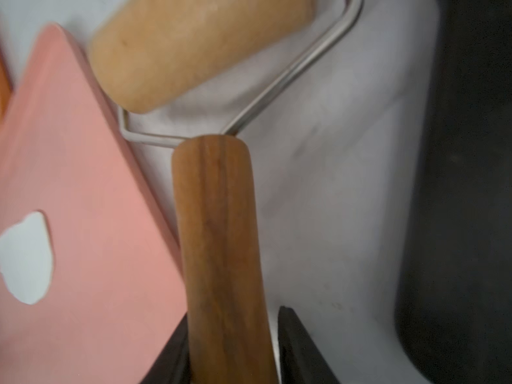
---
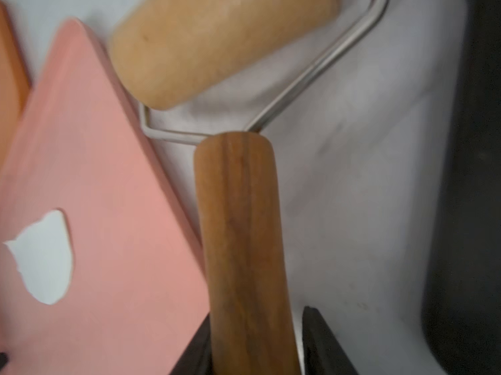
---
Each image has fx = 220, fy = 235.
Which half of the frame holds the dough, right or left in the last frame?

left

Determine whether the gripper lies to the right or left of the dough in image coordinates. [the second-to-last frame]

right

